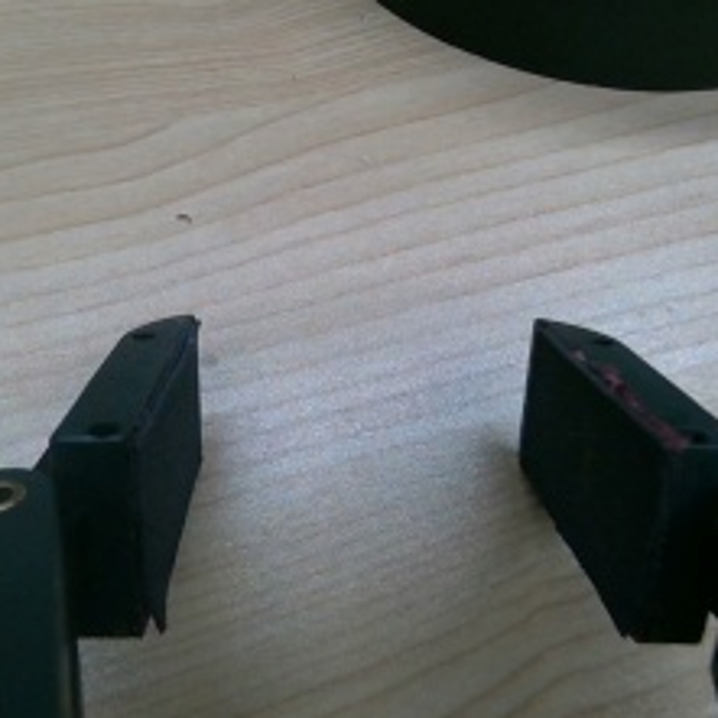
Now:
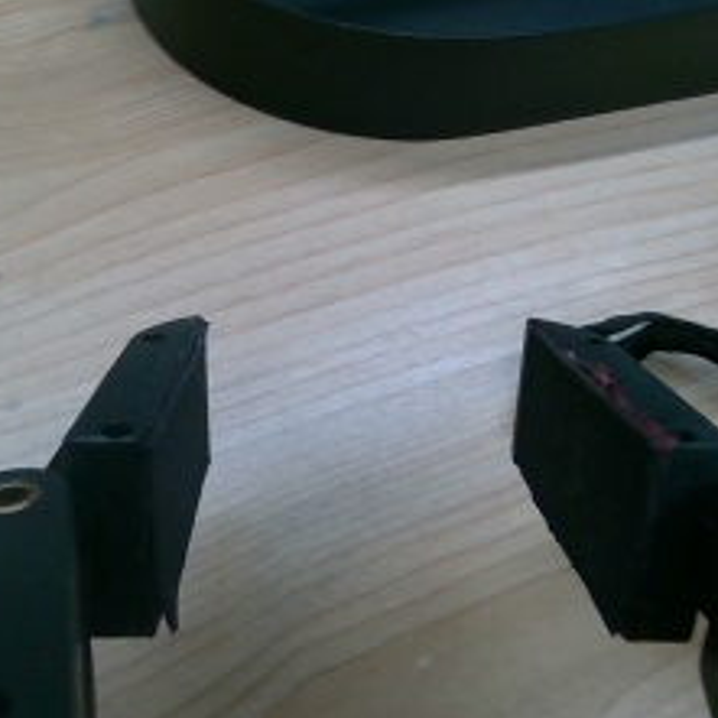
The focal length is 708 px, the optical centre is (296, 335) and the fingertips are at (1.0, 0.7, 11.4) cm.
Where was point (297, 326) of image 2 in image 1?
[531, 292]
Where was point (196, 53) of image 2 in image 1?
out of view
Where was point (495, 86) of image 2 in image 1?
out of view
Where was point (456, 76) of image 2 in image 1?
out of view
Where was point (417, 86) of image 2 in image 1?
[675, 21]
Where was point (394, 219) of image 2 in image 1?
[637, 177]
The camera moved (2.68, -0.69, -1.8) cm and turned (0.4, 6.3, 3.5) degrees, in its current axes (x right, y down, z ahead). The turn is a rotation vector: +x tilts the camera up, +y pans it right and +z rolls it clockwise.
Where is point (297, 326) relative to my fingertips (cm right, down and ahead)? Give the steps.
Same point in image 1: (531, 292)
Lens distortion: small
Without the rotation = (531, 292) rotated by (-0.4, -6.3, -3.5) degrees = (444, 287)
Disparity in x = 444 - 297 = 147 px
Pixels from centre = 444 - 296 = 148 px
Depth = (focal length × move right - pixels from centre × move ahead) / disparity = (708 × 2.68 - 148 × (-1.8)) / 147 = (1897.44 - (-266.4)) / 147 = 2163.84 / 147 = 14.7 cm
Right of the camera = (x - centre x) × depth / focal length = (297 - 296) × 14.7 / 708 = 0.0 cm
Down from the camera = (y - centre y) × depth / focal length = (326 - 335) × 14.7 / 708 = -0.2 cm
From the fingertips = (right, down, depth) - fingertips = (0.0, -0.2, 14.7) - (1.0, 0.7, 11.4) = (-1.0, -0.9, 3.3) cm
Between the fingers? no
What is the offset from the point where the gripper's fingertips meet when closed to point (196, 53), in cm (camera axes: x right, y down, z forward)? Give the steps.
Same point in image 1: out of view, so can't triangulate
Depth by eye ≈ 17.7 cm
Right of the camera = (x - centre x) × depth / focal length = (196 - 296) × 17.7 / 708 = -2.5 cm
Down from the camera = (y - centre y) × depth / focal length = (53 - 335) × 17.7 / 708 = -7.0 cm
From the fingertips = (right, down, depth) - fingertips = (-2.5, -7.0, 17.7) - (1.0, 0.7, 11.4) = (-3.5, -7.7, 6.3) cm
Between the fingers? no
